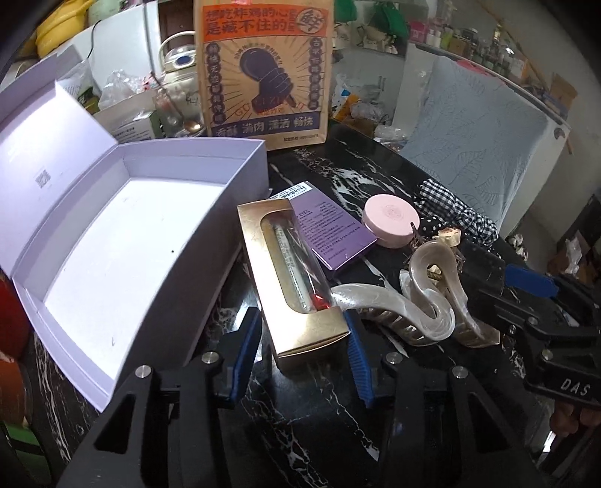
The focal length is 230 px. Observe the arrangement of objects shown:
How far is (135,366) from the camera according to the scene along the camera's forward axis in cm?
7.9

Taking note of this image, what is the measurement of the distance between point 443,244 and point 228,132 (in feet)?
0.804

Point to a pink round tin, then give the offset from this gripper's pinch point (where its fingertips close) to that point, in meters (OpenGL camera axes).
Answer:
(393, 222), offset (0.076, 0.061, -0.045)

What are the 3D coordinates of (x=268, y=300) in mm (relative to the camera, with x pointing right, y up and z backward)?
(-15, -22, -108)

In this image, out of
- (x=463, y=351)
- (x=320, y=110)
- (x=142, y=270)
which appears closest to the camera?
(x=463, y=351)

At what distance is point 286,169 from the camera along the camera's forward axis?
25.3 cm

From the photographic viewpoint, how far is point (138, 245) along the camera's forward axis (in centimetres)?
18.0

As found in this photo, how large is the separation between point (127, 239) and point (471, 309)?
0.974ft

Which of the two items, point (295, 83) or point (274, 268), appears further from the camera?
point (295, 83)

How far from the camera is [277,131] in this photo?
0.254 meters

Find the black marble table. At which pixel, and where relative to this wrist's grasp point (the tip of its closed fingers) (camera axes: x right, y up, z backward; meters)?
(319,413), offset (0.012, -0.060, 0.018)

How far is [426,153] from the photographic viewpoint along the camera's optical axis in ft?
2.057

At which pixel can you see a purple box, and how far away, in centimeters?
[331, 233], 17.4 centimeters

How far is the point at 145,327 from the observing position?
0.086 metres

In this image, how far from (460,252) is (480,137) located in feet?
2.190

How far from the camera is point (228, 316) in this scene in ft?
0.491

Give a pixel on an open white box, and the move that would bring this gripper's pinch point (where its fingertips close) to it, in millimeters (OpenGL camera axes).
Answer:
[124, 240], offset (-176, 49, -53)

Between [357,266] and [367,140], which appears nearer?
[357,266]

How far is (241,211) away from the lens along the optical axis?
0.142 metres

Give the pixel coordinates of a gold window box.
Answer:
[296,277]

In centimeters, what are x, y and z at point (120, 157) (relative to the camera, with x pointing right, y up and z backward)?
(-24.2, 13.0, -22.1)

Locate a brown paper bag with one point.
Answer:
(262, 71)

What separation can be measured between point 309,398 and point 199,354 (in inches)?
2.98
